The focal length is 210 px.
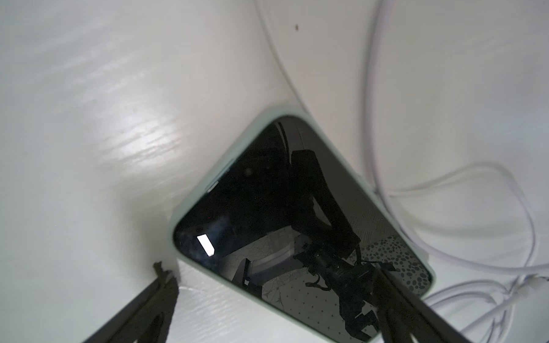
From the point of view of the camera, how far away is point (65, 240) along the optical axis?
0.088 m

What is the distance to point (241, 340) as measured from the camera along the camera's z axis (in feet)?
0.411

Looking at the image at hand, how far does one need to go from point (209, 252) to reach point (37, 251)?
0.225ft

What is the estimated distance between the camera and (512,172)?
124 millimetres

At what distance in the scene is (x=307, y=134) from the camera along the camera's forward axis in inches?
3.52

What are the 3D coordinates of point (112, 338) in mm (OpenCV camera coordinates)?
(-48, 46, 62)

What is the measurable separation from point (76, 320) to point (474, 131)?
0.723ft

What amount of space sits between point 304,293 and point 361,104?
0.099 metres

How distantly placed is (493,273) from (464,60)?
0.507 ft

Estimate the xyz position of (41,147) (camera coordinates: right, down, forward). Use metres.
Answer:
(-0.083, -0.008, 0.073)

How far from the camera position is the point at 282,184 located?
3.74 inches

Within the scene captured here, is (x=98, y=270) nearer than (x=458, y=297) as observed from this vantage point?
Yes

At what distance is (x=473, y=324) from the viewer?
0.169 metres

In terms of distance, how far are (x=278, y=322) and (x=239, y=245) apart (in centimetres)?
6.1

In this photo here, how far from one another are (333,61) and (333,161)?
4.0 cm

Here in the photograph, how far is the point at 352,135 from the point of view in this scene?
3.77 inches

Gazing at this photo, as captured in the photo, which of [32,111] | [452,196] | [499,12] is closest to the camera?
[32,111]

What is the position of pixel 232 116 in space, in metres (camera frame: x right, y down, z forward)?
(-0.017, -0.021, 0.083)

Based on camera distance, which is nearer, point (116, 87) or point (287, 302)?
point (116, 87)

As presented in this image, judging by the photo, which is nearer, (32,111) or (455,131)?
(32,111)

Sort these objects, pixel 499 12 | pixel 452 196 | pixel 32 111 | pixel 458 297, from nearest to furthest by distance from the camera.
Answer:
pixel 32 111
pixel 499 12
pixel 452 196
pixel 458 297

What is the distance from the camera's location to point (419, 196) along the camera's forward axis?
11.6 cm

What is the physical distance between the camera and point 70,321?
101 millimetres
